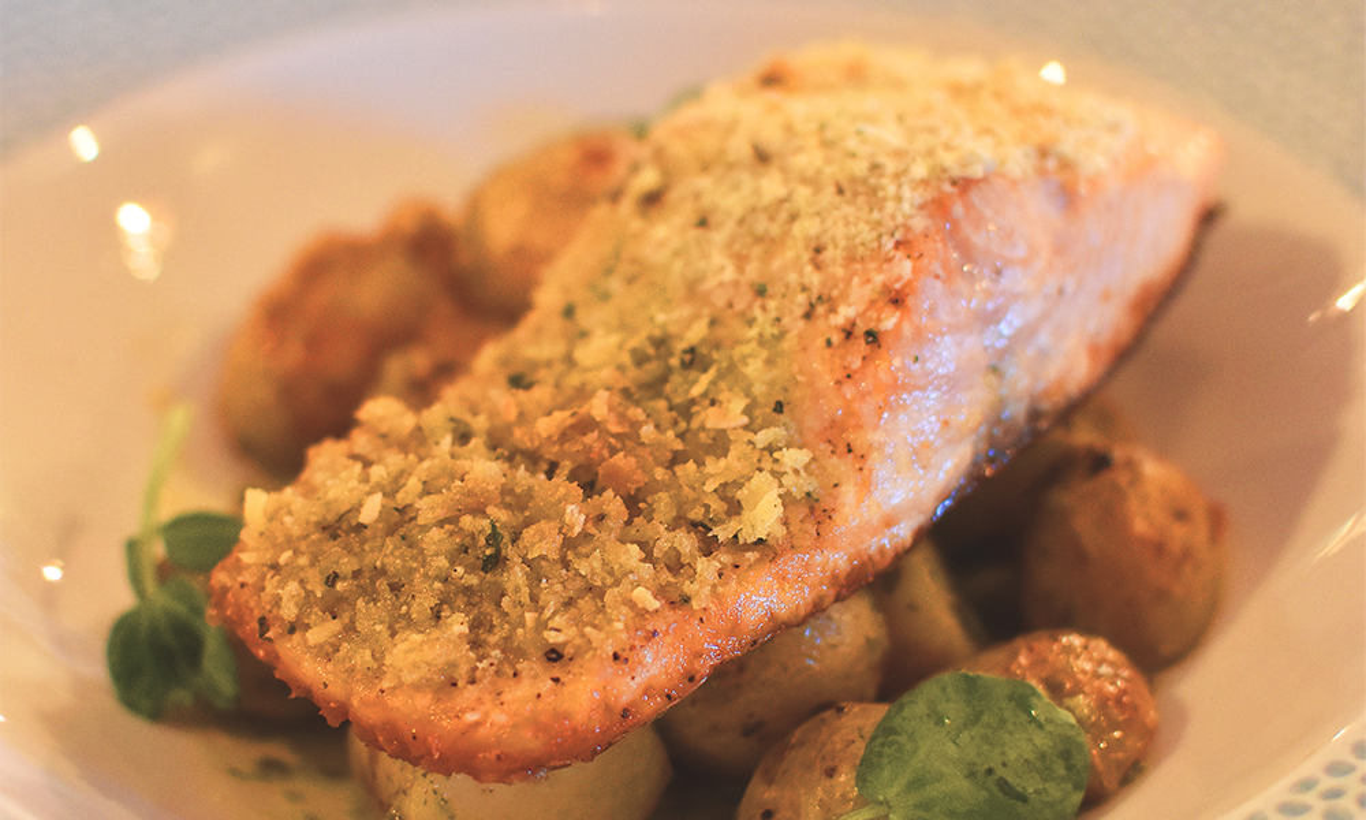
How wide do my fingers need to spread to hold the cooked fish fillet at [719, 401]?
Approx. 5 cm.

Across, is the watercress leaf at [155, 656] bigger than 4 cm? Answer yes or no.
No.

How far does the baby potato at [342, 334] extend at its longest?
Approx. 5 cm.

